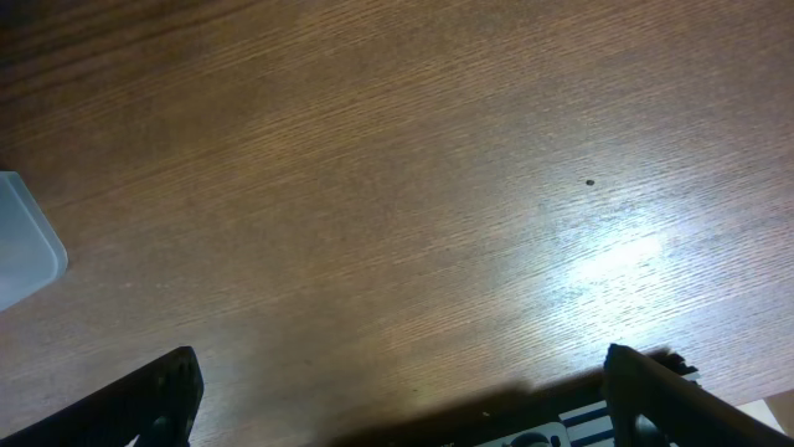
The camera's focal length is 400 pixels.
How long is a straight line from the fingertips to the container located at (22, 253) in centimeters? 30.2 cm.
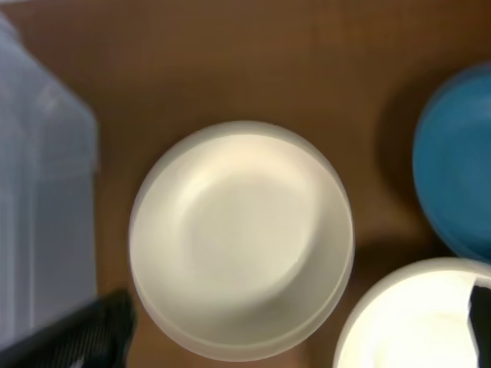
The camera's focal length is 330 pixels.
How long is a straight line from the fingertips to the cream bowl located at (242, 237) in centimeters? 25.7 cm.
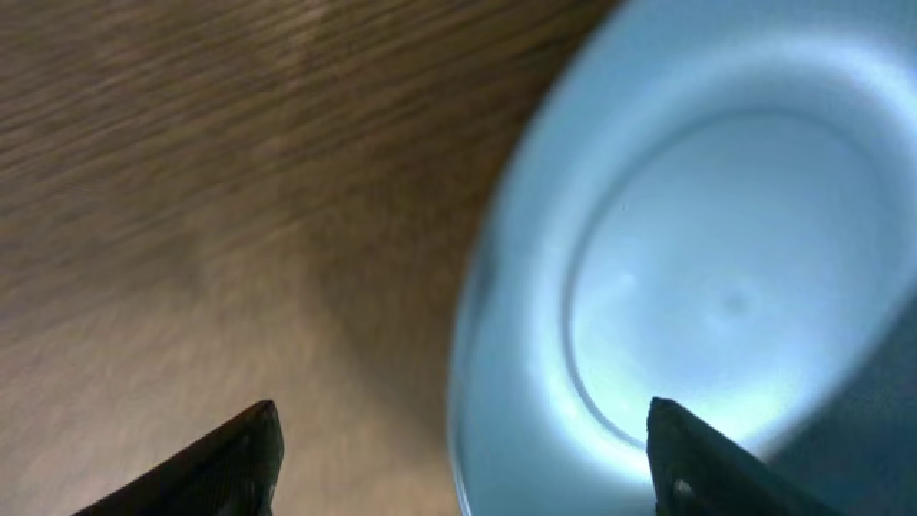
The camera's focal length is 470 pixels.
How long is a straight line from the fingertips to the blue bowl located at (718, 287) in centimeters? 10.2 cm.
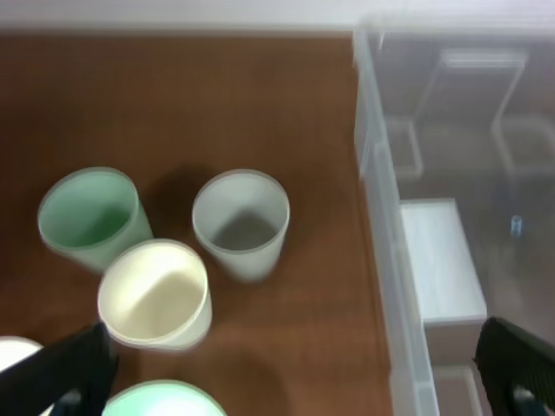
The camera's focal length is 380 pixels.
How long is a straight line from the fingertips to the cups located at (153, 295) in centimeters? 27.5 cm.
